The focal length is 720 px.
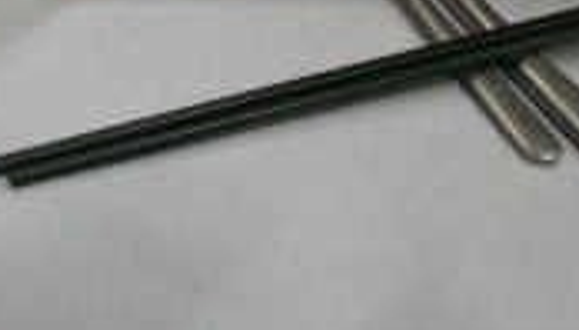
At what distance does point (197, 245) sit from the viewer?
6.72 inches

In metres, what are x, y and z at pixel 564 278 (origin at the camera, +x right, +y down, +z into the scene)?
(0.067, 0.028, 0.184)

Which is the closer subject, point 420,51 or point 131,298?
point 131,298

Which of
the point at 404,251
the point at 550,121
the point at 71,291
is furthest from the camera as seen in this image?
the point at 550,121

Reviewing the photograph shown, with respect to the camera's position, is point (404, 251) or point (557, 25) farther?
point (557, 25)

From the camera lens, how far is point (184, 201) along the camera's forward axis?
7.04 inches

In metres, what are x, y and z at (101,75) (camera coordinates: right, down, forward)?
(-0.054, -0.026, 0.204)

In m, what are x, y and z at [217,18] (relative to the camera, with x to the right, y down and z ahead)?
(-0.023, -0.047, 0.231)

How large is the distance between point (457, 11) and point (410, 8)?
0.016m

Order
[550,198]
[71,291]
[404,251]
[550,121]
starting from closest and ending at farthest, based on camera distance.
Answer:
[71,291], [404,251], [550,198], [550,121]

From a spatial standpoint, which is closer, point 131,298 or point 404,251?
point 131,298

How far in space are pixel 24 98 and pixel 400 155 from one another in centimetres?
10.5

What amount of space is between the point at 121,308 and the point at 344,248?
0.183 feet

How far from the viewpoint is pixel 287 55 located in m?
0.224

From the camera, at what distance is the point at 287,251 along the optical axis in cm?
17.4

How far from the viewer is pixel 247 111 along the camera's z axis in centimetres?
19.8

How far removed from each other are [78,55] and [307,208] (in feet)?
0.273

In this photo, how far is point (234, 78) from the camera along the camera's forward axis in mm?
213

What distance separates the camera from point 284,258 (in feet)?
0.565

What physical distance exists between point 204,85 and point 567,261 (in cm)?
10.8

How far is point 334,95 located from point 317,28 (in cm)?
3.8

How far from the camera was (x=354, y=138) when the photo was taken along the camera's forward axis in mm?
204

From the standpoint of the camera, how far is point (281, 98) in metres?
0.202
